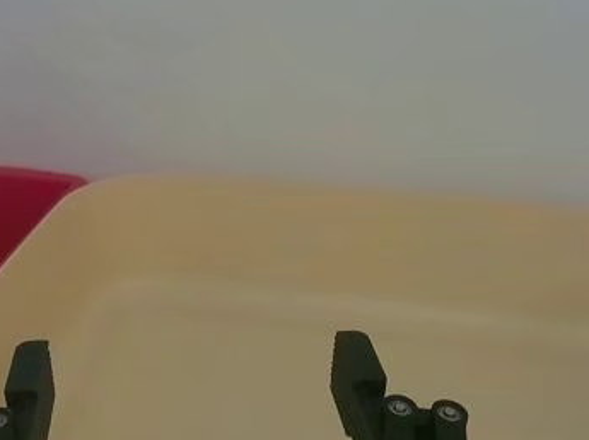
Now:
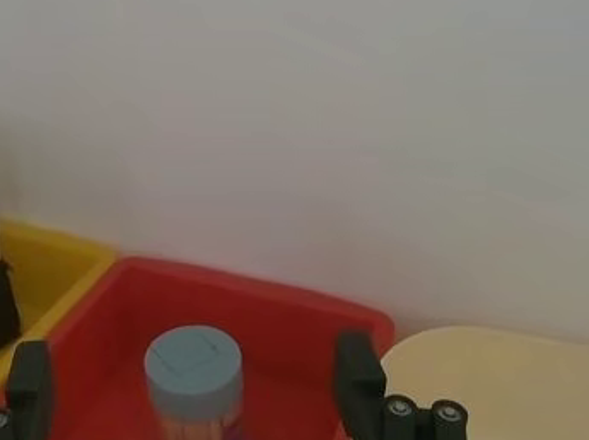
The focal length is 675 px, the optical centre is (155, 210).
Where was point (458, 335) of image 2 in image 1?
[133, 181]
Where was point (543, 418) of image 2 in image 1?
[209, 250]
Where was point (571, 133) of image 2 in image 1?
out of view
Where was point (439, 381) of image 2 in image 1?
[123, 225]
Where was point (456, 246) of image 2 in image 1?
[129, 108]
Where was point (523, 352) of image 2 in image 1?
[185, 190]
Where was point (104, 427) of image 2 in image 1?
out of view
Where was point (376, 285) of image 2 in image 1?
[74, 156]
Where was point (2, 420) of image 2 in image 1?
on the gripper
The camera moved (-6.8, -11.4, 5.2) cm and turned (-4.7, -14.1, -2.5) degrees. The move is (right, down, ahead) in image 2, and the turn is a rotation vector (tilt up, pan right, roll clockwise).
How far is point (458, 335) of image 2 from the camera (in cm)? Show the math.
Match in image 1: (133, 181)
Lens distortion: small
Without the rotation = (133, 181) rotated by (4.7, 14.1, 2.5) degrees = (304, 126)
Parallax in y = 126 − 335 = -209 px
Pixels from centre = 126 − 210 = -84 px
Depth = (focal length × move down − pixels from centre × move ahead) / parallax = (675 × (-11.4) − (-84) × 5.2) / (-209) = (-7695 − (-436.8)) / (-209) = -7258.2 / (-209) = 34.7 cm
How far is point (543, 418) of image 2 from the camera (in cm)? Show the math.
Match in image 1: (209, 250)
Lens distortion: small
Without the rotation = (209, 250) rotated by (4.7, 14.1, 2.5) degrees = (382, 201)
Parallax in y = 201 − 418 = -217 px
Pixels from centre = 201 − 210 = -9 px
Depth = (focal length × move down − pixels from centre × move ahead) / parallax = (675 × (-11.4) − (-9) × 5.2) / (-217) = (-7695 − (-46.8)) / (-217) = -7648.2 / (-217) = 35.2 cm
